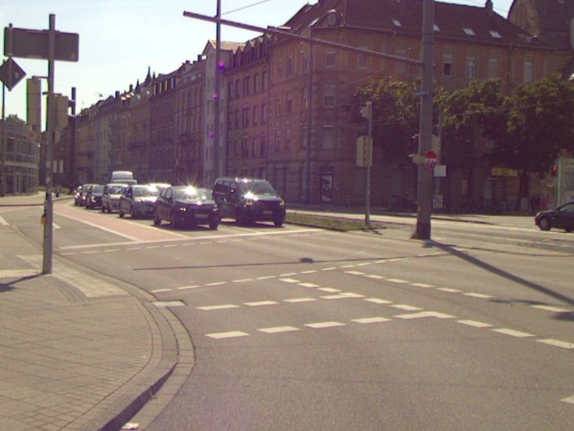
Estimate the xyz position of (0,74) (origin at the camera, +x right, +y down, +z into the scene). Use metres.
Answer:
(-5.09, -2.40, 13.23)

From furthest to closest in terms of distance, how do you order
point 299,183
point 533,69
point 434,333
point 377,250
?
point 533,69 → point 299,183 → point 377,250 → point 434,333

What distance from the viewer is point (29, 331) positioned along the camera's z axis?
308 inches

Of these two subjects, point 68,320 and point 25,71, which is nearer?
point 68,320

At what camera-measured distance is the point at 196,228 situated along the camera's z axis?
2684cm

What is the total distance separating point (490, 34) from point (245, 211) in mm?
53476

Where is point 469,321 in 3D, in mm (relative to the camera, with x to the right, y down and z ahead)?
(2157, 1213, 9593)

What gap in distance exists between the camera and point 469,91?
6345 centimetres

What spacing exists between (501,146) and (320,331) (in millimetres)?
63440

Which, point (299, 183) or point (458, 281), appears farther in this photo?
point (299, 183)

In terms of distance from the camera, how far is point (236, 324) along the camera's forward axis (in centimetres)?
888

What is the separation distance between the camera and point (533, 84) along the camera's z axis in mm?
70618

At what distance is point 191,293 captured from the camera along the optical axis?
1166 cm

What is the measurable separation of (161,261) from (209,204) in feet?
36.1

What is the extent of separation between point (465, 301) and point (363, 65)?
60.9 m

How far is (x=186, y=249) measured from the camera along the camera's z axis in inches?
761

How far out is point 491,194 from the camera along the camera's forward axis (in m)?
77.2

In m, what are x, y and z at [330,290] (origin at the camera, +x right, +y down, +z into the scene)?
(0.65, 1.13, 12.22)

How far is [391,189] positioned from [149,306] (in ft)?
207

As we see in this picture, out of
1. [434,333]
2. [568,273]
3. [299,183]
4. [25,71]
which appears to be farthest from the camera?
[299,183]

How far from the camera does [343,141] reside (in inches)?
2739

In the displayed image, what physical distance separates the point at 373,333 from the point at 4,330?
3.96 metres

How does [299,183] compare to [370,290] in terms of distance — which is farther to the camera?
[299,183]
